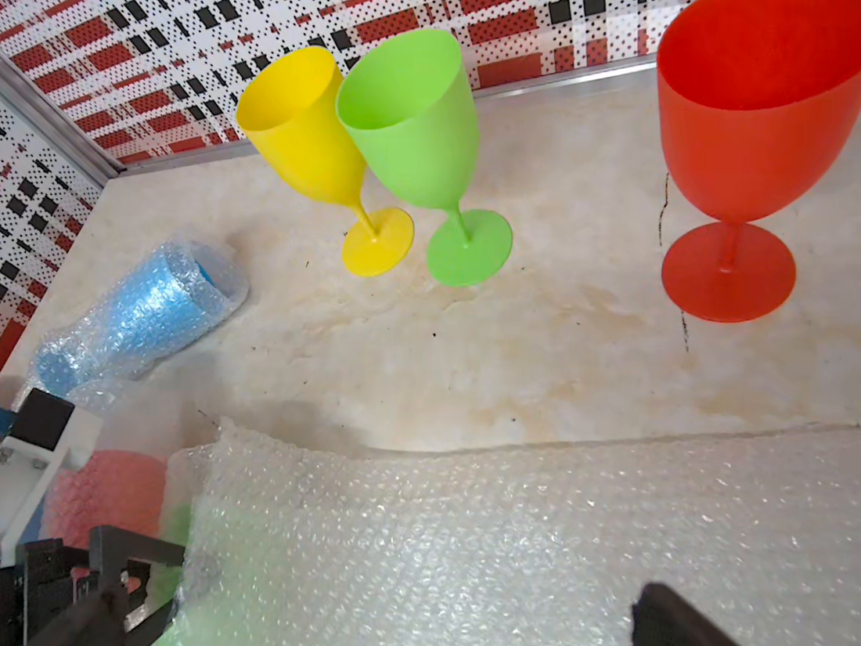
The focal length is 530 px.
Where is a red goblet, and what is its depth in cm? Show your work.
Location: (768, 57)
Edge pixels: (659, 99), (829, 166)
Size in the image = sqrt((829 - 659)^2 + (166 - 99)^2) = 183 px
Physical size: about 8.0 cm
Distance from the camera = focal length * physical size / size in the image = 530 * 8.0 / 183 = 23.2 cm
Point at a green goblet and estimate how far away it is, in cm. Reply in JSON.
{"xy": [413, 119], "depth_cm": 30.6}
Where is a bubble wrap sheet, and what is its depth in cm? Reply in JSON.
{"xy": [178, 295], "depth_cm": 48.4}
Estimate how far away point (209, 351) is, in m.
0.53
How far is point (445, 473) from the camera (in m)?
0.37
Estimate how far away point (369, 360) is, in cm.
44.5
